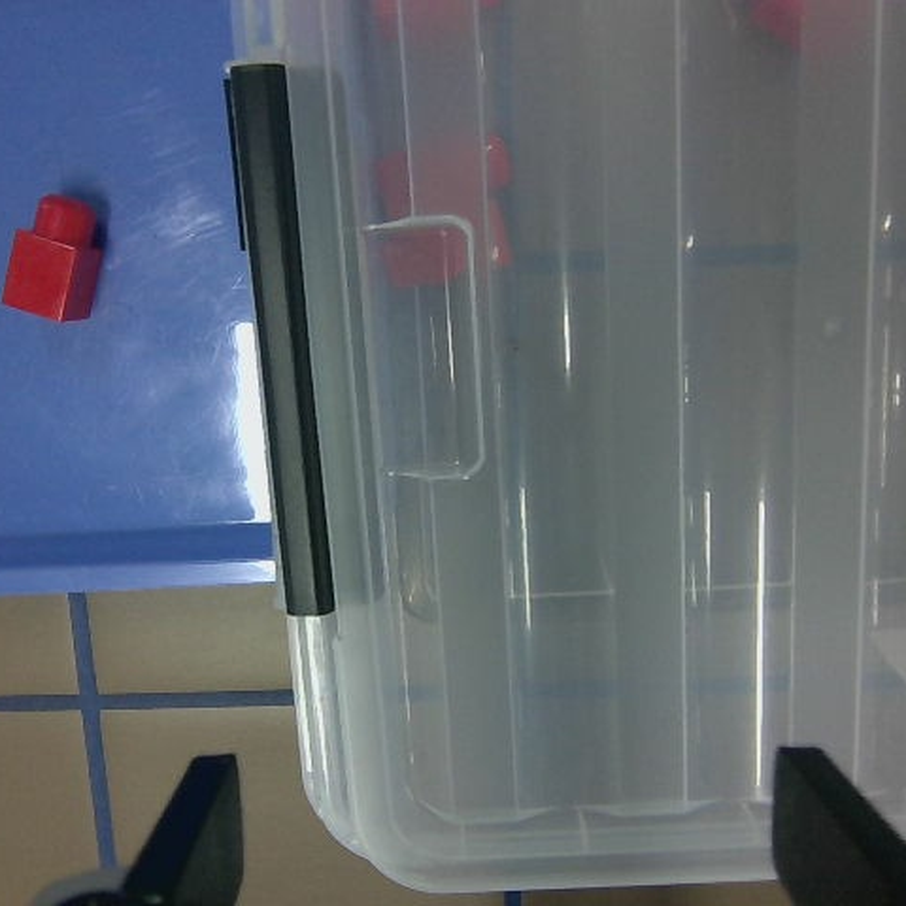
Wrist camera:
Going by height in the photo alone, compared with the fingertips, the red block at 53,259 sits higher.
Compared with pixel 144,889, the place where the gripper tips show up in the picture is higher.
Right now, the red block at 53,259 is 34 cm from the gripper tips.
